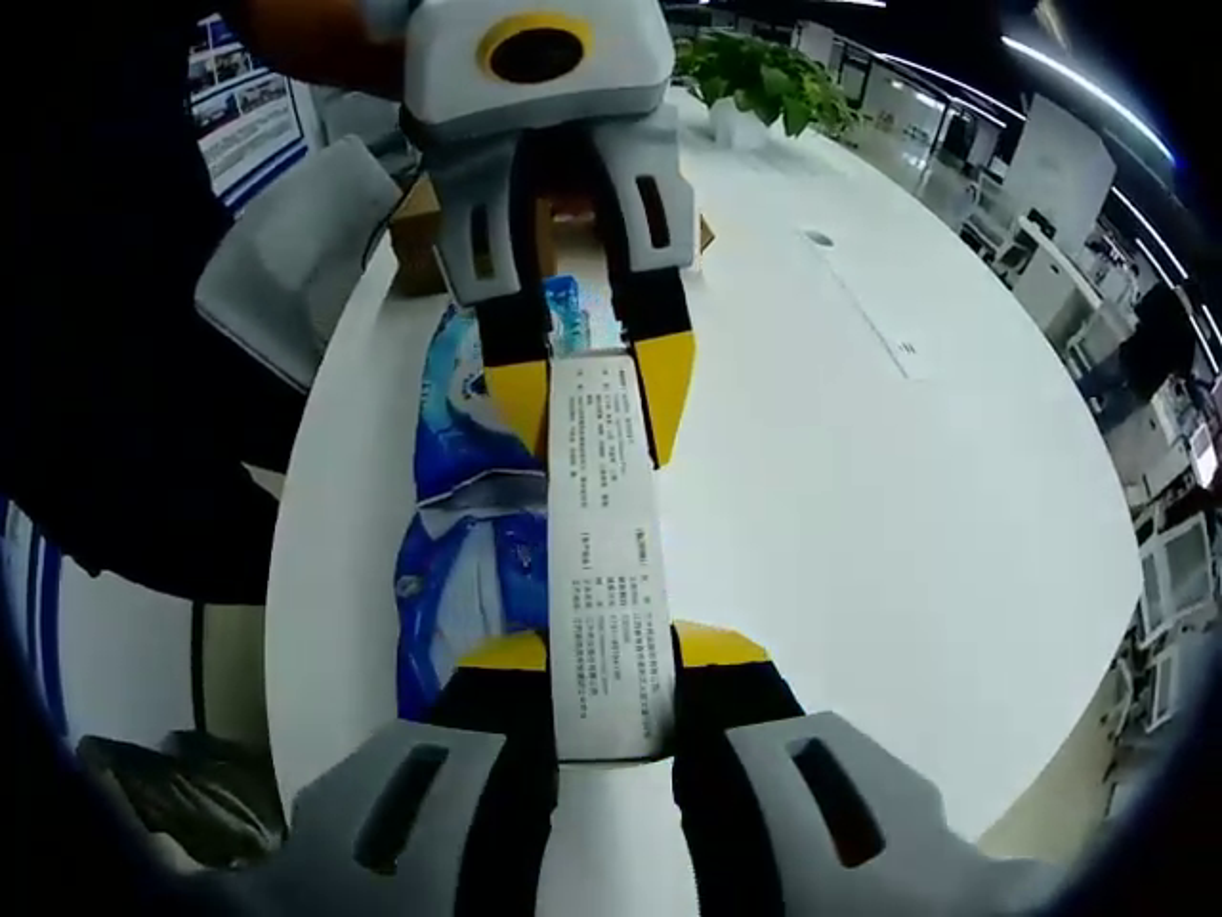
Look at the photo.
The panel measures 2.7 cm across.
In this photo, of the panel and the pack, the one closer to the camera is the panel.
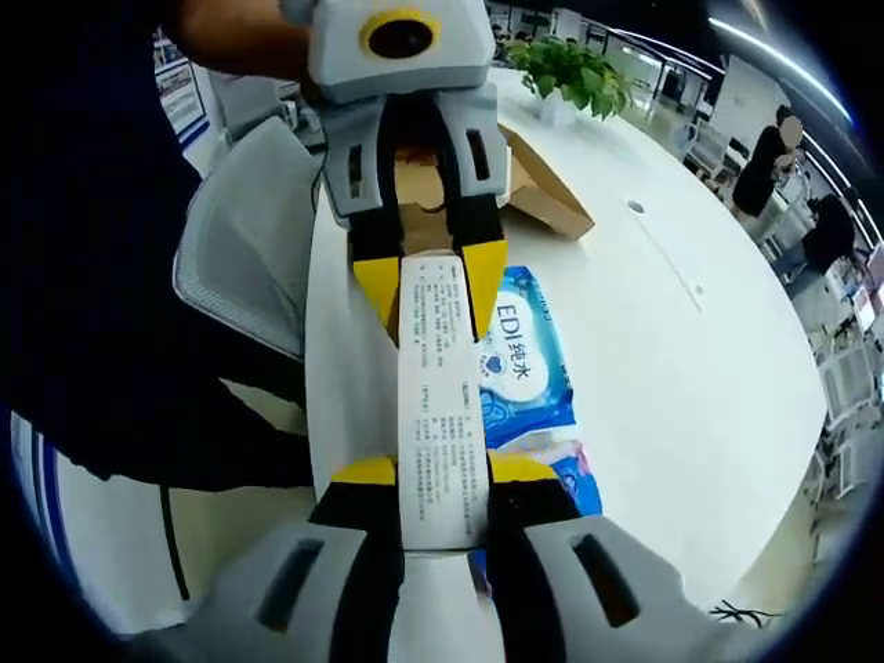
The white-edged wipes pack measures 2.7 cm across.
In this photo, of the white-edged wipes pack and the white counter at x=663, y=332, the one closer to the camera is the white-edged wipes pack.
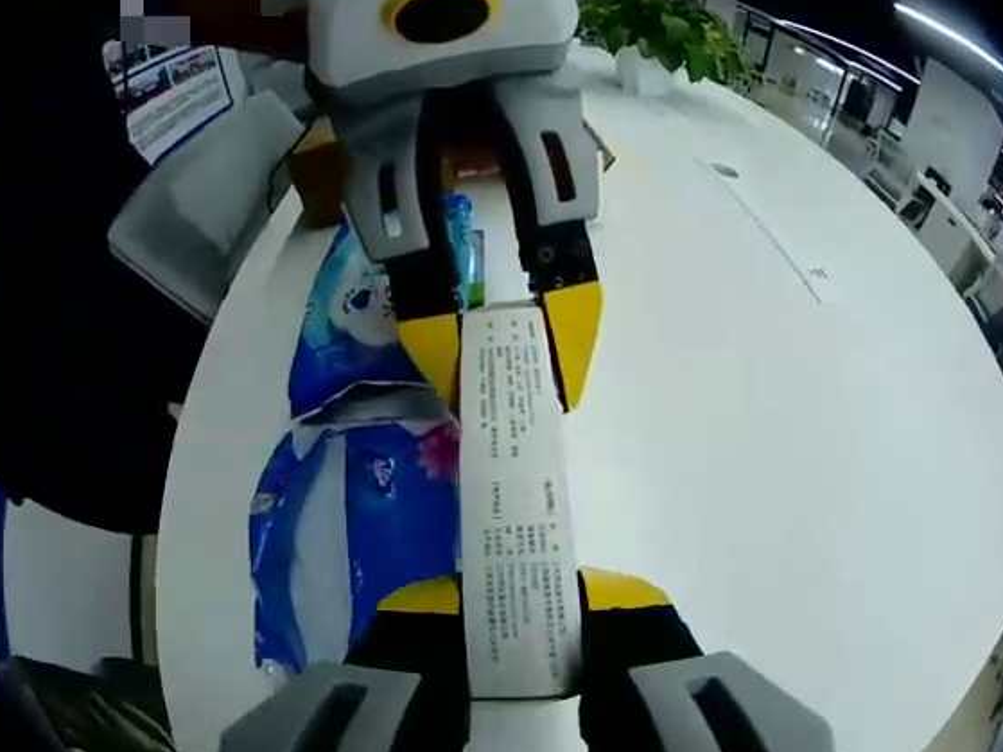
The strip measures 2.8 cm across.
In this photo, of the brown cardboard box and the strip, the one closer to the camera is the strip.
